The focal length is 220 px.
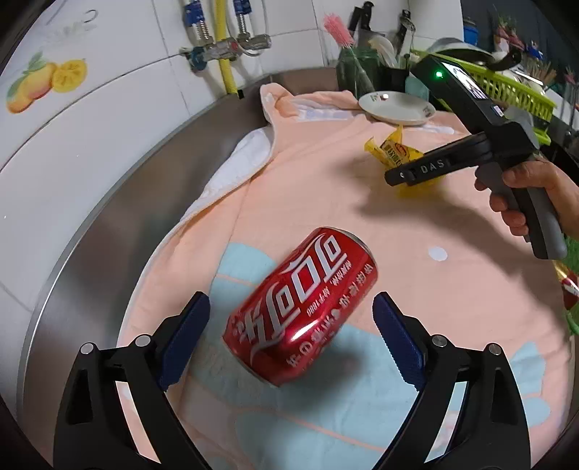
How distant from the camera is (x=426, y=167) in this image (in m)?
0.158

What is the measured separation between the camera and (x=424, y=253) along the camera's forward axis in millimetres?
196

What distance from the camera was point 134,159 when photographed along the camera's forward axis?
0.656 ft

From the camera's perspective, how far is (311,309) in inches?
4.86

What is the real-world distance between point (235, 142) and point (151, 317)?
0.305 m

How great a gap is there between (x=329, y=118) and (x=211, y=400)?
20.66 inches

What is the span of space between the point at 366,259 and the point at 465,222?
0.175 m

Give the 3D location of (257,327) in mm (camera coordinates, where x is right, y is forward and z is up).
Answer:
(-19, 117, -53)

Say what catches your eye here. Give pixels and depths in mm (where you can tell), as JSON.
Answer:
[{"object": "peach towel", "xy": [318, 188], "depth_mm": 286}, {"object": "red soda can", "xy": [301, 305], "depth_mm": 125}, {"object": "green basket", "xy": [512, 88]}, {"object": "wrapper", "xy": [392, 150], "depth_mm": 238}]

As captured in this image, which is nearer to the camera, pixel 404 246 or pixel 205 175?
pixel 404 246

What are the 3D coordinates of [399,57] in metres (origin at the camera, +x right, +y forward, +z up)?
(0.292, 0.410, 0.478)

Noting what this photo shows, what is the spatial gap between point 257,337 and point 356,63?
624 mm

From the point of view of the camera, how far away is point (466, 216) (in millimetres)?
213

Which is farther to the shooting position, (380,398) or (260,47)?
(260,47)

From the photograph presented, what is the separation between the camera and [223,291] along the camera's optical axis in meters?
0.210

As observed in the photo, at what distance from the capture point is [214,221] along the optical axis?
0.250 m

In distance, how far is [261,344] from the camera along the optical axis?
111 mm

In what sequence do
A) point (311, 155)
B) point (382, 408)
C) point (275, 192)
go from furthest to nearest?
1. point (311, 155)
2. point (275, 192)
3. point (382, 408)
